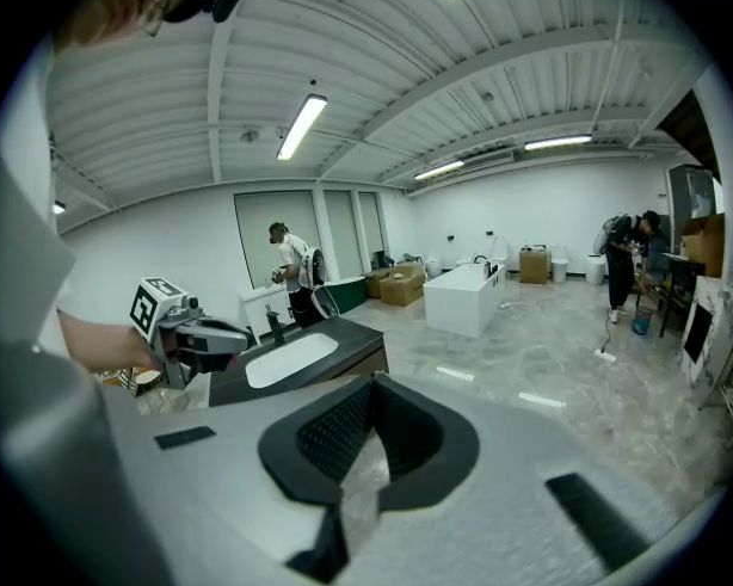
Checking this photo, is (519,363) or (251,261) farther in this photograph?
(251,261)

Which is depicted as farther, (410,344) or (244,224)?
(244,224)

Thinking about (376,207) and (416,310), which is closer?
(416,310)

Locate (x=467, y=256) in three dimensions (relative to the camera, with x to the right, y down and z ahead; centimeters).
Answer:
(275.6, -100.1, 448.4)

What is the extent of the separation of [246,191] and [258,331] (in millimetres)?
2450

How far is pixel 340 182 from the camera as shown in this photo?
148.41 inches

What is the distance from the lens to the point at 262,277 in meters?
3.11

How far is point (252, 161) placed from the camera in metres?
2.26

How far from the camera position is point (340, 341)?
0.90 meters

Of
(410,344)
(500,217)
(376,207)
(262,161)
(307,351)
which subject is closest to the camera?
(307,351)

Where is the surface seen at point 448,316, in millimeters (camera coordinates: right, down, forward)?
(986, 294, 2063)

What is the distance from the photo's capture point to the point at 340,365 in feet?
2.46

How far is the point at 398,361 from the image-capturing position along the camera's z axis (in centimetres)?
179.2

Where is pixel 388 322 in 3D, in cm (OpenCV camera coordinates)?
(33.2, 45.2, 270.0)

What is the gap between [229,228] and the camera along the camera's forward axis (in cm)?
258.0

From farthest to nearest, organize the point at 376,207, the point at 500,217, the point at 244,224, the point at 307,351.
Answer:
1. the point at 376,207
2. the point at 500,217
3. the point at 244,224
4. the point at 307,351

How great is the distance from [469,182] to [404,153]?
2079mm

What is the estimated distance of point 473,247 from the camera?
429.6 centimetres

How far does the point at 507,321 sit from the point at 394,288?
1919 millimetres

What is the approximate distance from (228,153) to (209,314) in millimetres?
2512

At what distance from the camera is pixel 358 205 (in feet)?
13.53

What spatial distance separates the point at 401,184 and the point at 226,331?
5.38 m

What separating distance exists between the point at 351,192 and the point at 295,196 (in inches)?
54.76
